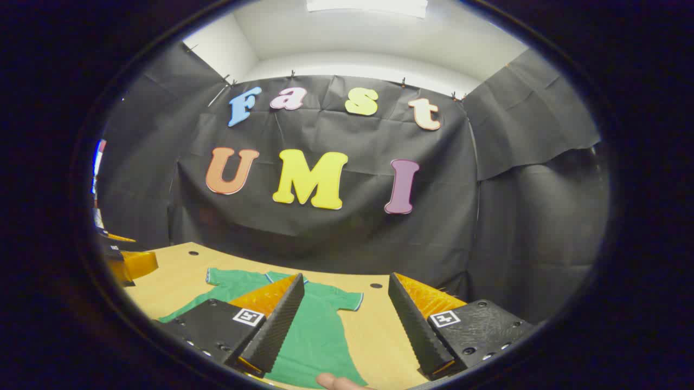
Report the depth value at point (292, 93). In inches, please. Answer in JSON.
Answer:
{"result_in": 34.4}
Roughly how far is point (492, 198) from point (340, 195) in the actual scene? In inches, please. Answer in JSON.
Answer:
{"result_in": 31.8}
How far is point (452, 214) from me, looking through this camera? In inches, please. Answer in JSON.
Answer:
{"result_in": 31.6}
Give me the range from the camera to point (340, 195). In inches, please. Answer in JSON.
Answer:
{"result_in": 32.2}
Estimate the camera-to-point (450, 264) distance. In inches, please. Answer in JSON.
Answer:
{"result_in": 30.0}
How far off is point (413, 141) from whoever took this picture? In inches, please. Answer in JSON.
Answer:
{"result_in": 34.1}
